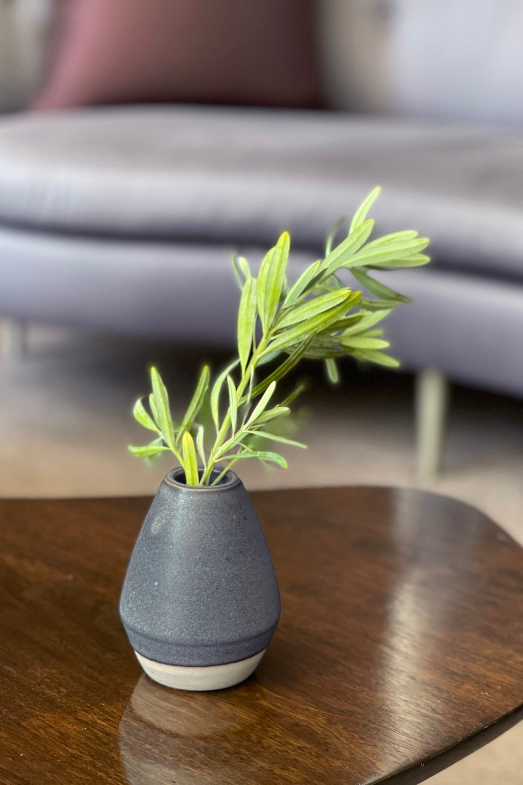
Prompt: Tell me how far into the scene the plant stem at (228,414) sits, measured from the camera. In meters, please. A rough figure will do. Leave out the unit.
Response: 0.74

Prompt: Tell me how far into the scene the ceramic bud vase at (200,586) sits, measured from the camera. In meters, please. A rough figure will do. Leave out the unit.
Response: 0.74

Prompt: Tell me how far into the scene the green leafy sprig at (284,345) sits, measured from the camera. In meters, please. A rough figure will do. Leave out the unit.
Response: 0.76

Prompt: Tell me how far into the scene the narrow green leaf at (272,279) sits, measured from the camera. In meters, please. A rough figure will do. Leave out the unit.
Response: 0.75

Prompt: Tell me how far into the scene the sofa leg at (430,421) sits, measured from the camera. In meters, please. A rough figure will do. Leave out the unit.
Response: 1.64

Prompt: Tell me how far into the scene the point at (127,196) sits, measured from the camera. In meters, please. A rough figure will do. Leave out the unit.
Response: 1.72

